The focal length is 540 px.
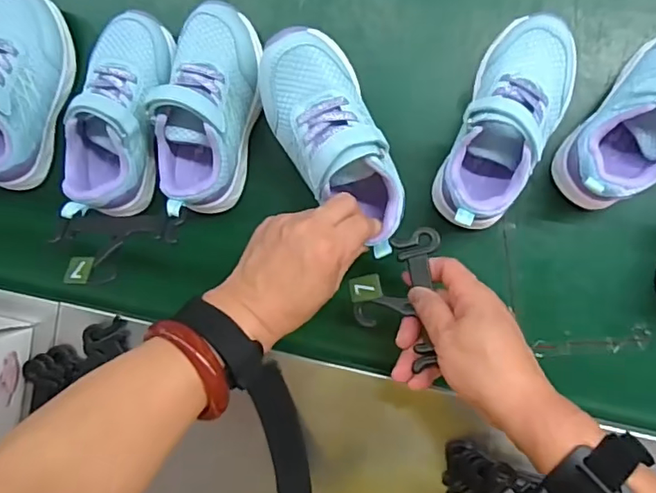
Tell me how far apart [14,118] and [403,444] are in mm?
424

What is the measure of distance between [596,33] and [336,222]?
10.29 inches

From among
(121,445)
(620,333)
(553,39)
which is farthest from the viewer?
(620,333)

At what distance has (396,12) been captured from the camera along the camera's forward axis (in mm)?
451

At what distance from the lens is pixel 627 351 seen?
0.437 m

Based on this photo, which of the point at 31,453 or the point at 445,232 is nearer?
the point at 31,453

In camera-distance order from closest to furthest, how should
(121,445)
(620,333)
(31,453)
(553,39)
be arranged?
(31,453) < (121,445) < (553,39) < (620,333)

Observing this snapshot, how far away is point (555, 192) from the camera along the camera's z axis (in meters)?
0.439

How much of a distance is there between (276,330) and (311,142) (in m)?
0.132

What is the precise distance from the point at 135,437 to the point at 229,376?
6.4cm

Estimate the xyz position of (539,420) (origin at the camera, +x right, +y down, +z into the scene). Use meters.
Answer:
(0.119, 0.098, 0.301)

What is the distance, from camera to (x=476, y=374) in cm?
32.8

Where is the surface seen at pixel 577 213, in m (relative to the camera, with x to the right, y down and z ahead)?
(0.203, -0.026, 0.439)

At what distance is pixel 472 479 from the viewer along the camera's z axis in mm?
415

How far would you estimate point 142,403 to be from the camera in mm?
297

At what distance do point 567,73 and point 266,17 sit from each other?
0.241 metres

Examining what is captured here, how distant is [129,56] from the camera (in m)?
0.438

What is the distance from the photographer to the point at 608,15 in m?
0.426

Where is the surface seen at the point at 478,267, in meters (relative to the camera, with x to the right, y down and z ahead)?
(0.124, 0.018, 0.445)

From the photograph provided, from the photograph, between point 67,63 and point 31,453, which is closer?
point 31,453

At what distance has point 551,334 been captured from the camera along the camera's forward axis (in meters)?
0.443

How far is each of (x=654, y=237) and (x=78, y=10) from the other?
52.0cm

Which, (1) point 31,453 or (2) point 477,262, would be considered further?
(2) point 477,262
